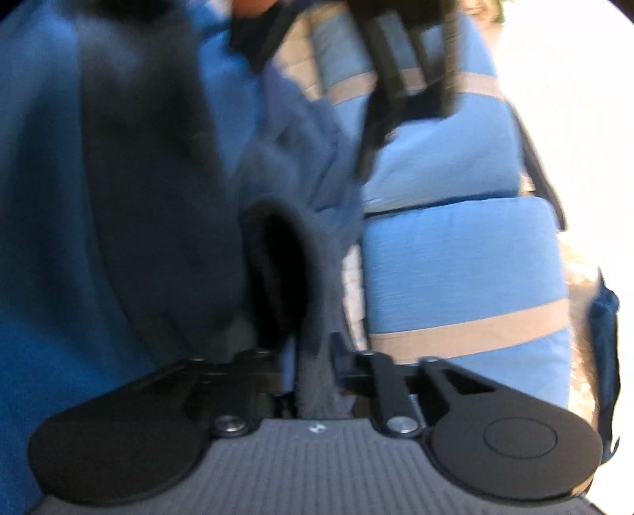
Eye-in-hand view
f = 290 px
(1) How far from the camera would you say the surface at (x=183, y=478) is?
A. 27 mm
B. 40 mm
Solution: B
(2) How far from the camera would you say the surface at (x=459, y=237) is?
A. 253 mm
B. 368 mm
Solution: B
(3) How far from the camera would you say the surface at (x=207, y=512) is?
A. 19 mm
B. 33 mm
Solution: B
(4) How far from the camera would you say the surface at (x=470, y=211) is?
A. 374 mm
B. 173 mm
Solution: A
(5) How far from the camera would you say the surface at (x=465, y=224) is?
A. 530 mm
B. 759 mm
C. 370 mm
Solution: C
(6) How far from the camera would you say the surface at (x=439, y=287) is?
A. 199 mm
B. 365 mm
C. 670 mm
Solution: B
